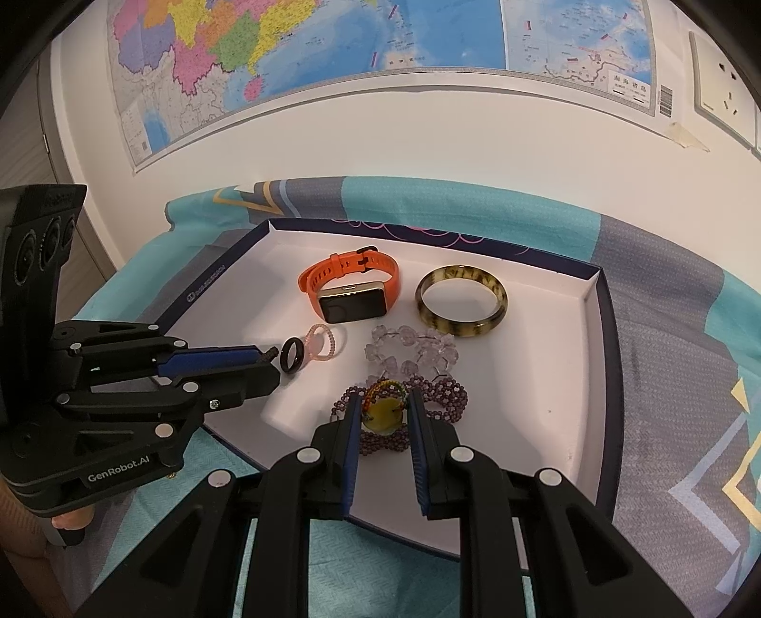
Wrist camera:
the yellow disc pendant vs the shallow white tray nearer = the yellow disc pendant
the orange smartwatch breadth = 6.0 cm
